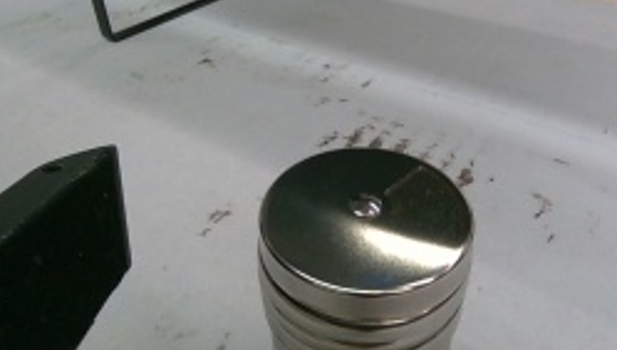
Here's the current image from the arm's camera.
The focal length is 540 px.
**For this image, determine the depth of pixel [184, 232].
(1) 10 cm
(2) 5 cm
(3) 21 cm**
(3)

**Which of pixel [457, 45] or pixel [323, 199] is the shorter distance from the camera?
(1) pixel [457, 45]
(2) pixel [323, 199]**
(2)

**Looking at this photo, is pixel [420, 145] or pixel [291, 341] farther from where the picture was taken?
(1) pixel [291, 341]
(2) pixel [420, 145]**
(2)

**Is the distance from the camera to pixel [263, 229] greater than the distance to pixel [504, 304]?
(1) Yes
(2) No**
(2)

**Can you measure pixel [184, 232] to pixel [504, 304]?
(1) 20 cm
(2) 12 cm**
(2)

